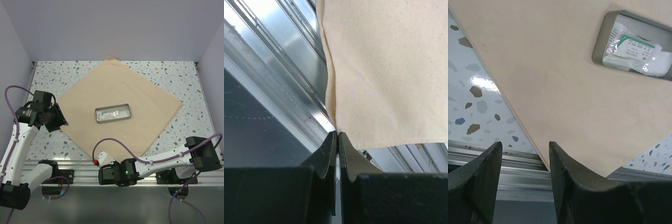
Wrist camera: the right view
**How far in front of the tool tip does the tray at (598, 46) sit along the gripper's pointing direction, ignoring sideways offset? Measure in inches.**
8.2 inches

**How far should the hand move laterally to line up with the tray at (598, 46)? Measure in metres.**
right by 0.116 metres

